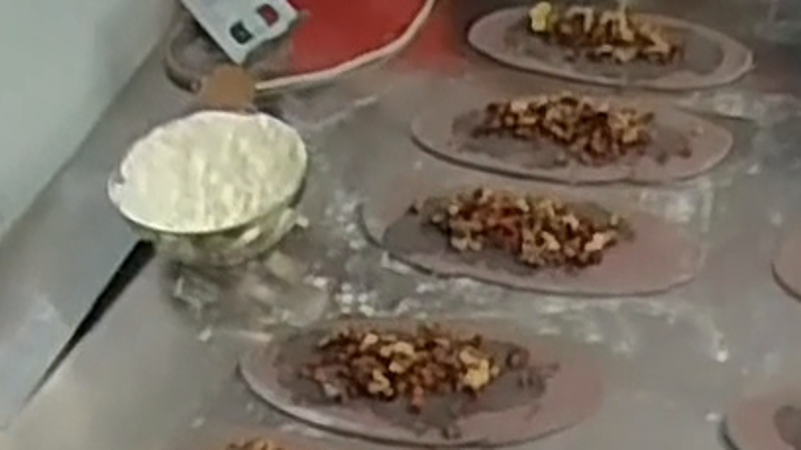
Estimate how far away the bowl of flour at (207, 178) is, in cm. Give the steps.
Edge pixels: (107, 185), (305, 185)
True size ~ 12.1 cm
Size in pixels = 305 - 107 = 198 px
Focal length ~ 1250 px
Depth = focal length * true size / size in pixels = 1250 * 12.1 / 198 = 76.4 cm
